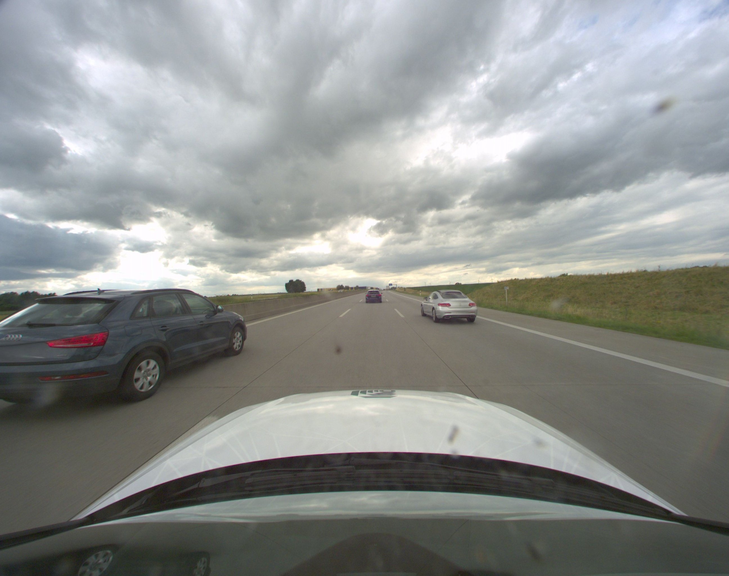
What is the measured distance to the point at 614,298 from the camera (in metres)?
29.4

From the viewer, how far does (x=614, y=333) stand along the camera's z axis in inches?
339

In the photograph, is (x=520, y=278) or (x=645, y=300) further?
(x=520, y=278)

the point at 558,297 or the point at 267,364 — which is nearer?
the point at 267,364

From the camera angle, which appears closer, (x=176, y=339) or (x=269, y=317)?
(x=176, y=339)

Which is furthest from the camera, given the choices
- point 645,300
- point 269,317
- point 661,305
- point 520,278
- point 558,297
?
point 520,278

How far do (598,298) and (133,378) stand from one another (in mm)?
41008

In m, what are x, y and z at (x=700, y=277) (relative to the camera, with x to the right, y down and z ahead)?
(31.25, -0.81, 25.79)

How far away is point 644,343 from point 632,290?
103 feet

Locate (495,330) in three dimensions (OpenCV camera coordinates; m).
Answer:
(4.33, 1.51, 9.38)

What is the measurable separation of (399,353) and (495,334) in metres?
4.03

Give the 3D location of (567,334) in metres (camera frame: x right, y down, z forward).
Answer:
(6.11, 1.47, 8.40)

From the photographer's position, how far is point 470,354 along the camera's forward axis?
6.23 m

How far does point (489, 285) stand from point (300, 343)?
68.3 m

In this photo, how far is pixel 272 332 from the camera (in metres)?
9.86

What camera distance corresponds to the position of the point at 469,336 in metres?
8.43

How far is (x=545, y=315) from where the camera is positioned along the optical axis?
13369 mm

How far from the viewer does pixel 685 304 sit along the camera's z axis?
74.3 feet

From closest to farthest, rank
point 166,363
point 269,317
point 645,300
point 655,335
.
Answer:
point 166,363 → point 655,335 → point 269,317 → point 645,300

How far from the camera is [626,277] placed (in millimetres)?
33611

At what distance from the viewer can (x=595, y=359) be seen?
5590 millimetres

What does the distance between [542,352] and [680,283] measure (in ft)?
108

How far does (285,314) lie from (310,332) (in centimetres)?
818
